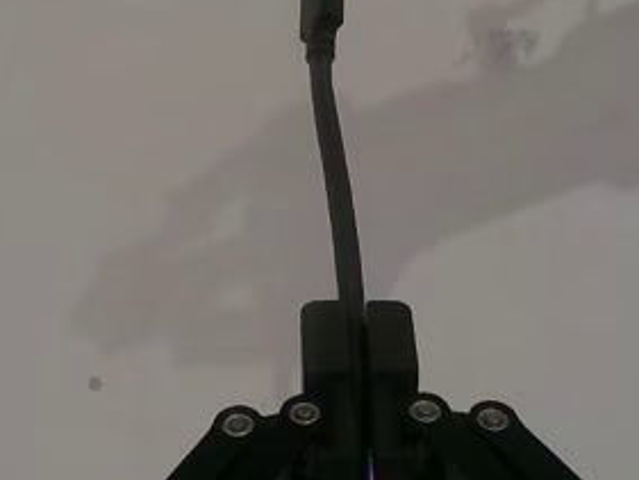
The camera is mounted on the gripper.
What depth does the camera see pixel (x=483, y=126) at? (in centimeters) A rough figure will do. 29 centimeters.
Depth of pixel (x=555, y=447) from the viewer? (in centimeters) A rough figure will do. 23 centimeters.
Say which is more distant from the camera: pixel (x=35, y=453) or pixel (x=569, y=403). Pixel (x=35, y=453).
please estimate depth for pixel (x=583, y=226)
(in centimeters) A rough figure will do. 26 centimeters.
